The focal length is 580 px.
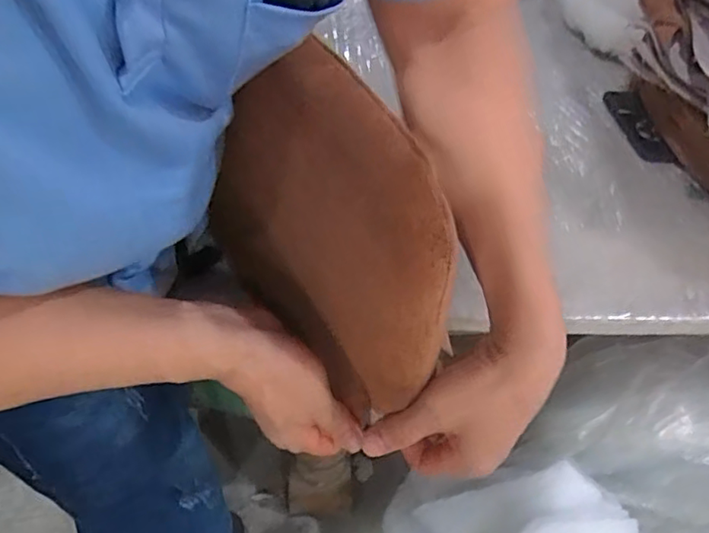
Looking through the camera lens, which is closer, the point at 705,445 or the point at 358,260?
the point at 358,260

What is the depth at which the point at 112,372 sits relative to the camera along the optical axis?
0.37 meters

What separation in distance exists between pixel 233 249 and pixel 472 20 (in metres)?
0.30

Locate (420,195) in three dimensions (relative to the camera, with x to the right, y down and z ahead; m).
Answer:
(0.037, -0.041, 0.328)

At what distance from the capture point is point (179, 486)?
58.0 centimetres

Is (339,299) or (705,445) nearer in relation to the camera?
(339,299)

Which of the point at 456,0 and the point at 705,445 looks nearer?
the point at 456,0

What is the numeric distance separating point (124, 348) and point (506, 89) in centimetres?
29.3

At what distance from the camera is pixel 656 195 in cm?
67.1

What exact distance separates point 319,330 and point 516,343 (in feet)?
0.55

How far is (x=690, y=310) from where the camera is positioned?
566 millimetres

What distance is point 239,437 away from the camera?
1.21m

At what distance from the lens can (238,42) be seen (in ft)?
1.01

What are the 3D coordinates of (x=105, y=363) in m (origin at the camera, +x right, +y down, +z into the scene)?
(-0.159, 0.062, 0.368)

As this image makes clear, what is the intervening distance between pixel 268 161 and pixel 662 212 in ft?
1.51

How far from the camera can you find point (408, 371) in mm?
383

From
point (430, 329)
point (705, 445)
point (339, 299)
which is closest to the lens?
point (430, 329)

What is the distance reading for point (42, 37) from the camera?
0.22 meters

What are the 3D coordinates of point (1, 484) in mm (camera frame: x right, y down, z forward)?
(-682, 421, 1112)

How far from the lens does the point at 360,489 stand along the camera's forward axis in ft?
3.71

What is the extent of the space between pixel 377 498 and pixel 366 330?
0.84 m

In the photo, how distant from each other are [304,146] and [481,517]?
0.60 m

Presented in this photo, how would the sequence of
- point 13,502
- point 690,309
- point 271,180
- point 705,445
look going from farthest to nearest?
point 13,502 > point 705,445 > point 690,309 > point 271,180
